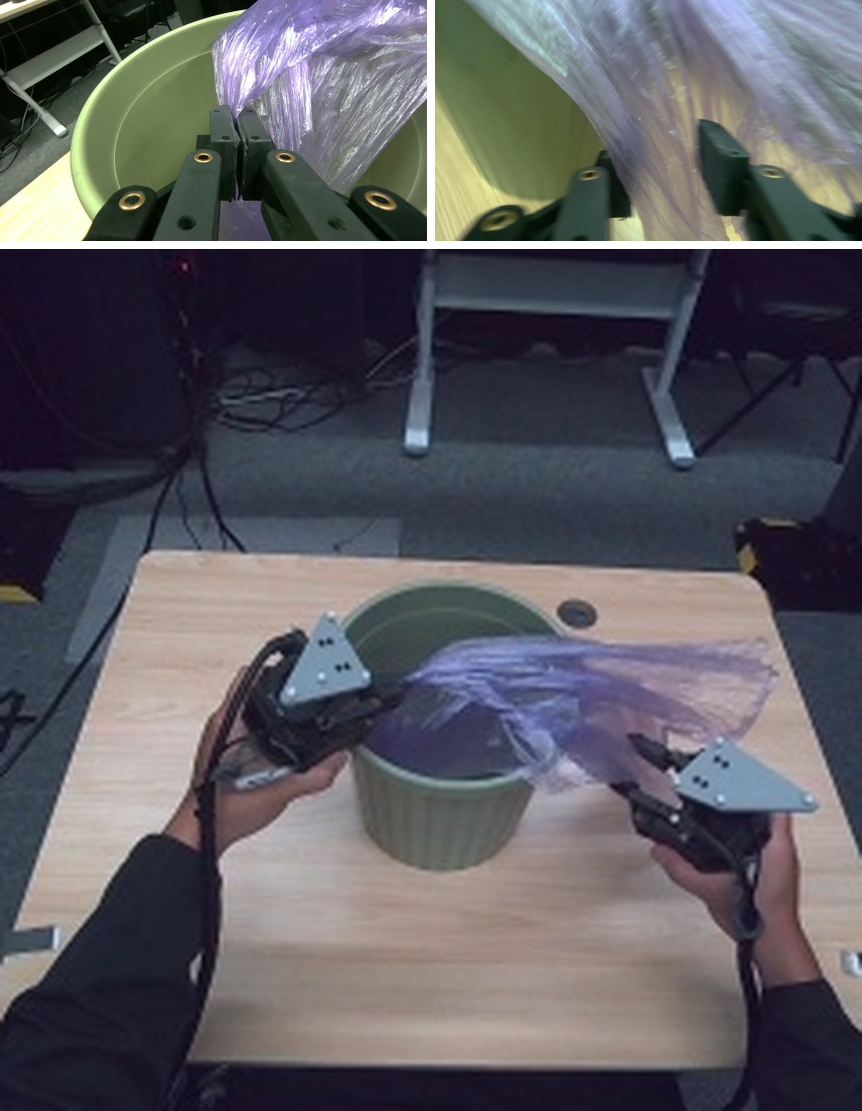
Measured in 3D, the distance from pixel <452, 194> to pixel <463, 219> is 3 centimetres.
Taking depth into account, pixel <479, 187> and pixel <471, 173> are 2 centimetres apart.
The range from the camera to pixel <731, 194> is 6 centimetres.
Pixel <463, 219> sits 18 centimetres from the camera.
